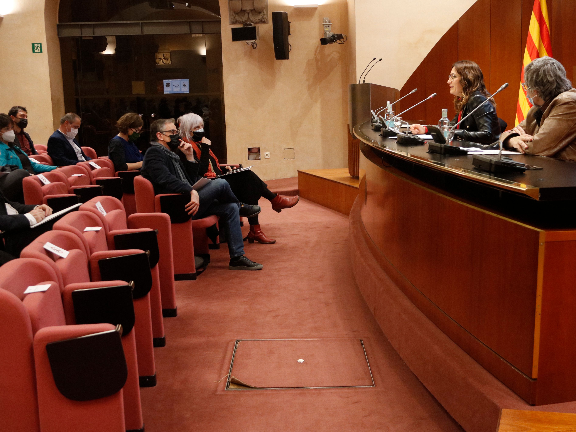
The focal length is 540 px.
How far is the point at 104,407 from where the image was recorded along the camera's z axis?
5.11 feet

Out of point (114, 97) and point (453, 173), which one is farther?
point (114, 97)

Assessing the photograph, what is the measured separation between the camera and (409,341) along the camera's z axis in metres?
2.28

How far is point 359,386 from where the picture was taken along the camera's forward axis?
224 centimetres

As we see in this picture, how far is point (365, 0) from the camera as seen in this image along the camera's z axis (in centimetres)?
745

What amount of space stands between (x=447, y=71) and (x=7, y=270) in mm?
6925

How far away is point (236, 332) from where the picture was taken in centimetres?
285

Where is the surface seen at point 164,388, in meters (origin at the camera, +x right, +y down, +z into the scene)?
(-0.52, 0.73, 2.28)

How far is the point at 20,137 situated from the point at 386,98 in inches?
159

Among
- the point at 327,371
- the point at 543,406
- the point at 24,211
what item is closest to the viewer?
the point at 543,406

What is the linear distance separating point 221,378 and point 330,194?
4.20 metres

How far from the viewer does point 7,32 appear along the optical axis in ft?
27.0

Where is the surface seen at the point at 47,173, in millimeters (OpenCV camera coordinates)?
(-1805, -316, 4032)

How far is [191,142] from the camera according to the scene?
4344 millimetres

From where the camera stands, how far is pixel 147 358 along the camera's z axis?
228cm

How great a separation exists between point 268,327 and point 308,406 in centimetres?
84

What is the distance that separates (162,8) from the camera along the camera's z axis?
877cm

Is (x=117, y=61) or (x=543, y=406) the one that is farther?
(x=117, y=61)

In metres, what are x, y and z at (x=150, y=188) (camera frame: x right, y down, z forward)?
(-0.96, -0.19, 3.75)

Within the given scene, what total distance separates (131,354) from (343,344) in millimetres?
1181

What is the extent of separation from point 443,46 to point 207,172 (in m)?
4.49

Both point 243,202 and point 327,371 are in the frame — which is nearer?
point 327,371

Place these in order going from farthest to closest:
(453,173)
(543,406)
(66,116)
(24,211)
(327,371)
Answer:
(66,116) > (24,211) > (327,371) > (453,173) > (543,406)
